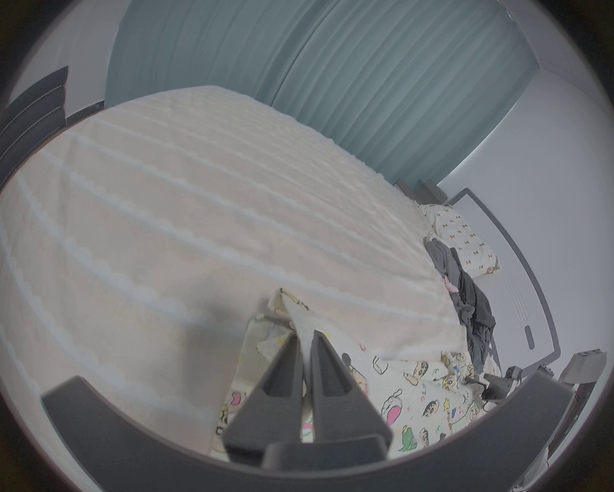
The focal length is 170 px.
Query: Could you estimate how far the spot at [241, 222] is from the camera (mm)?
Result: Roughly 214 mm.
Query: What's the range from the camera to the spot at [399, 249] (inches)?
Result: Roughly 17.3 in.
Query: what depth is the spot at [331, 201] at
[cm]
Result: Roughly 38.3 cm.
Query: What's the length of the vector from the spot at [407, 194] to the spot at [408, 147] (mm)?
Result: Roughly 435 mm.
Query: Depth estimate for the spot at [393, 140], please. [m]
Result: Roughly 1.107 m.
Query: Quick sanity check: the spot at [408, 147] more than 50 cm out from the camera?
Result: Yes.
